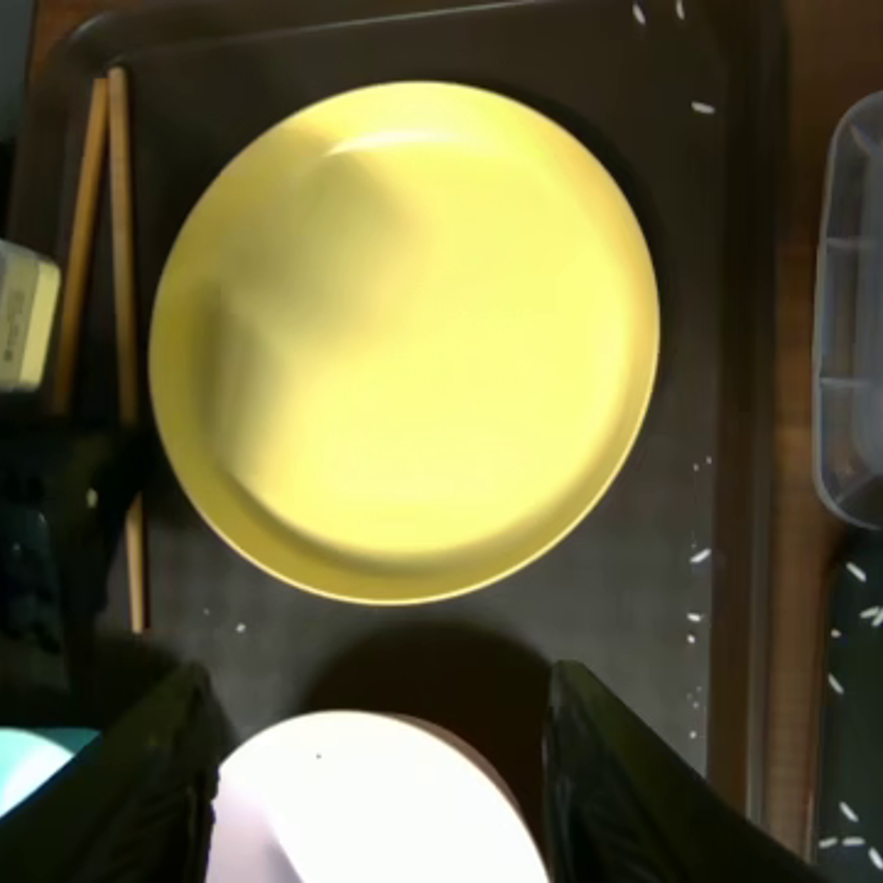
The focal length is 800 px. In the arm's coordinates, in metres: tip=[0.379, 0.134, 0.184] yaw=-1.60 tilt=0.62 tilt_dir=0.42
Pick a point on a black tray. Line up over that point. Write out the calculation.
Black tray: pixel (658, 87)
Going straight down, the gripper lands at: (537, 606)
Gap right in the image ≈ 0.047 m
Gap up in the image ≈ 0.179 m
Image right, in the arm's axes = (cos(yaw), sin(yaw)) = (cos(-1.60), sin(-1.60)) = (-0.029, -1.000)
Image up, in the arm's axes = (-sin(yaw), cos(yaw)) = (1.000, -0.029)
Move = gap right · image right + gap up · image up = 0.047 · (-0.029, -1.000) + 0.179 · (1.000, -0.029) = (0.178, -0.052) m
Goal = tip + move = (0.379, 0.134) + (0.178, -0.052) = (0.557, 0.082) m
Length of the move = √(0.178² + (-0.052)²) = 0.185 m
Already lined up (within 0.02 m)? 0.185 ≥ 0.02, so no
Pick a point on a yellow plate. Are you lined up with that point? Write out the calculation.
Yellow plate: pixel (408, 334)
Going straight down, the gripper lands at: (537, 606)
Gap right in the image ≈ -0.044 m
Gap up in the image ≈ 0.097 m
Image right, in the arm's axes = (cos(yaw), sin(yaw)) = (cos(-1.60), sin(-1.60)) = (-0.029, -1.000)
Image up, in the arm's axes = (-sin(yaw), cos(yaw)) = (1.000, -0.029)
Move = gap right · image right + gap up · image up = -0.044 · (-0.029, -1.000) + 0.097 · (1.000, -0.029) = (0.098, 0.041) m
Goal = tip + move = (0.379, 0.134) + (0.098, 0.041) = (0.477, 0.175) m
Length of the move = √(0.098² + 0.041²) = 0.106 m
Lined up (within 0.02 m)? 0.106 ≥ 0.02, so no
